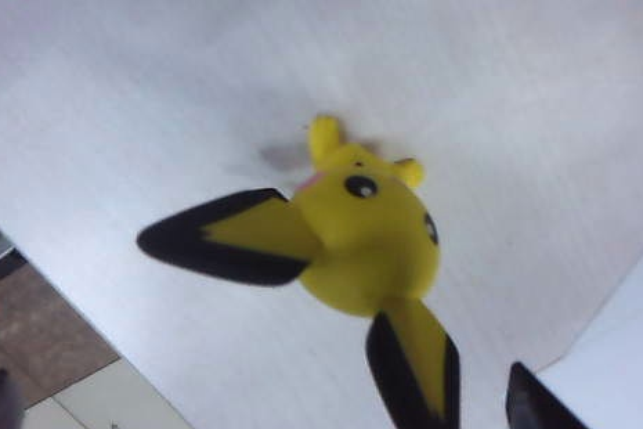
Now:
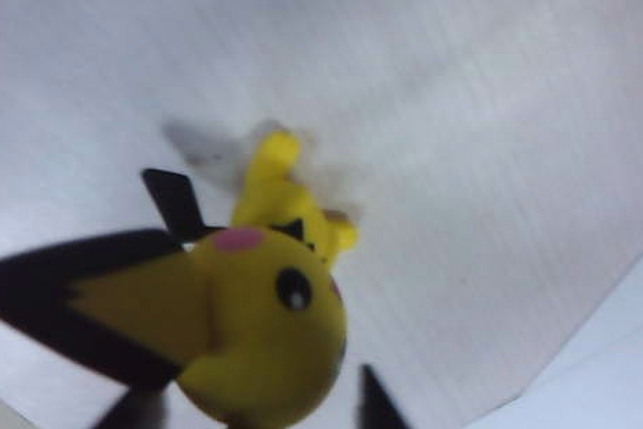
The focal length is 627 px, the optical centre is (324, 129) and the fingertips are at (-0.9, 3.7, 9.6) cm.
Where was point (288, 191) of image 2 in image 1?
[347, 152]
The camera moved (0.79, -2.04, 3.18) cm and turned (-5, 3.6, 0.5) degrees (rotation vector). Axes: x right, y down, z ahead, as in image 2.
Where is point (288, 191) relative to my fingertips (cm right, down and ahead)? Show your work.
In image 1: (347, 152)
Lens distortion: small
Corrected for the turn = (347, 152) rotated by (5, -3.6, -0.5) degrees = (308, 97)
Parallax in y = 97 - 191 = -94 px
Pixels from centre = 97 - 129 = -32 px
Depth = (focal length × move down - pixels from centre × move ahead) / parallax = (627 × (-2.04) - (-32) × 3.18) / (-94) = (-1279.08 - (-101.76)) / (-94) = -1177.32 / (-94) = 12.5 cm
Right of the camera = (x - centre x) × depth / focal length = (288 - 324) × 12.5 / 627 = -0.7 cm
Down from the camera = (y - centre y) × depth / focal length = (191 - 129) × 12.5 / 627 = 1.2 cm
Offset = (right, down, depth) - fingertips = (-0.7, 1.2, 12.5) - (-0.9, 3.7, 9.6) = (0.2, -2.5, 2.9) cm
If I closed now, would that point be between the fingertips? no
